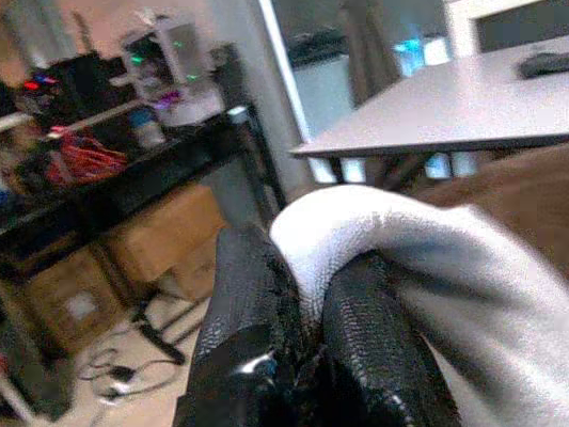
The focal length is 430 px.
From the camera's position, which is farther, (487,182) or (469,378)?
(487,182)

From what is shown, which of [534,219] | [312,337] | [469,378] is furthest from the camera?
[534,219]

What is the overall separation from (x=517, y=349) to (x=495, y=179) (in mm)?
545

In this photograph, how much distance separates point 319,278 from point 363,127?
0.890 metres

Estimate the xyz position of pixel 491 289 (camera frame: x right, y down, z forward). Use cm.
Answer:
(4.0, 1.5, 8.6)

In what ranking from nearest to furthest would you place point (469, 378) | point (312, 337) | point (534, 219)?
point (312, 337) < point (469, 378) < point (534, 219)

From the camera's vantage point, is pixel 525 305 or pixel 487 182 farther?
pixel 487 182

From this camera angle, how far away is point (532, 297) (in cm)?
8.4

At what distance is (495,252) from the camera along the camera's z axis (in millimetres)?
86

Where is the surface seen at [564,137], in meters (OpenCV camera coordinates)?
(0.375, -0.103, 0.596)

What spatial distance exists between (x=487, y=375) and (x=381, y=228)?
3.7 cm

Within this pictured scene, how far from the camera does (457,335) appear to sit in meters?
0.091

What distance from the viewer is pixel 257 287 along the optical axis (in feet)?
0.219

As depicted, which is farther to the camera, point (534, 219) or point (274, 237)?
point (534, 219)

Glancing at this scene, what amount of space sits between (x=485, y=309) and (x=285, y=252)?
4.4cm

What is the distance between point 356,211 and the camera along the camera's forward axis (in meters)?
0.077

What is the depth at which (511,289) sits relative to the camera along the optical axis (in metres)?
0.085

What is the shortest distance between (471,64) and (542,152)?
62.4 centimetres

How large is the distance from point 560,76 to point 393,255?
942 millimetres

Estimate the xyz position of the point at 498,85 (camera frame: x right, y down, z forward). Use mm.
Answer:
(430, -257, 888)

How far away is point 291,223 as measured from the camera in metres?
0.078

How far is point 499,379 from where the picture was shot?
85 mm

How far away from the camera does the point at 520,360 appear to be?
8.3 cm
